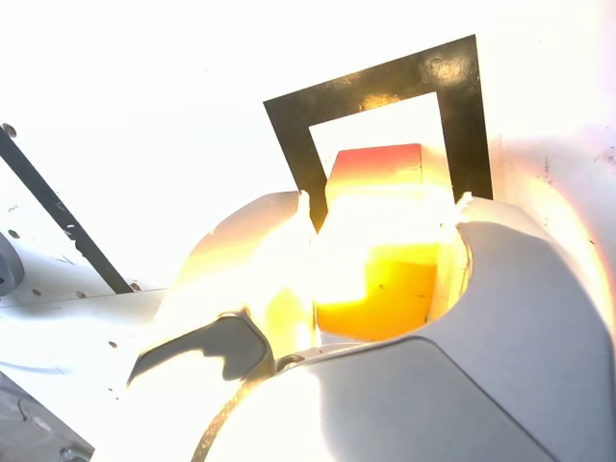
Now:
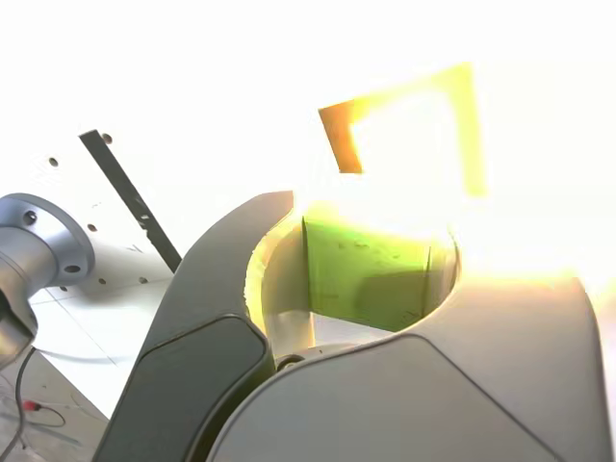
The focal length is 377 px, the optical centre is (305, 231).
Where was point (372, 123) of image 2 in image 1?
[335, 126]
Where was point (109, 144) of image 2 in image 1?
[13, 138]
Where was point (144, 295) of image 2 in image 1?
[86, 310]
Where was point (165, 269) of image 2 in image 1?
[102, 283]
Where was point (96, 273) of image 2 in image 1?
[28, 284]
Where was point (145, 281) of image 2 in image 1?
[83, 296]
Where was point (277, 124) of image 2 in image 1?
[214, 122]
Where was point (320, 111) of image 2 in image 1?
[266, 105]
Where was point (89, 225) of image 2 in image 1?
[10, 231]
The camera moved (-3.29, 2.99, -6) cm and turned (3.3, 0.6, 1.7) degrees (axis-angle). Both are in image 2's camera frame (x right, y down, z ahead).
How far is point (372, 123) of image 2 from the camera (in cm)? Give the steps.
In image 1: (335, 126)
Lens distortion: small
Corrected for the turn = (335, 126) rotated by (-3.3, -0.6, -1.7) degrees = (328, 148)
Parallax in x = 328 - 372 = -44 px
Pixels from centre = 328 - 305 = 23 px
Depth = (focal length * move right - pixels from centre * move ahead) / parallax = (377 * (-3.29) - 23 * (-6)) / (-44) = (-1240.33 - (-138)) / (-44) = -1102.33 / (-44) = 25.1 cm
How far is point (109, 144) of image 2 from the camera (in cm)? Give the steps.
In image 1: (13, 138)
Lens distortion: small
Corrected for the turn = (13, 138) rotated by (-3.3, -0.6, -1.7) degrees = (8, 169)
Parallax in x = 8 - 109 = -101 px
Pixels from centre = 8 - 305 = -297 px
Depth = (focal length * move right - pixels from centre * move ahead) / parallax = (377 * (-3.29) - (-297) * (-6)) / (-101) = (-1240.33 - 1782) / (-101) = -3022.33 / (-101) = 29.9 cm
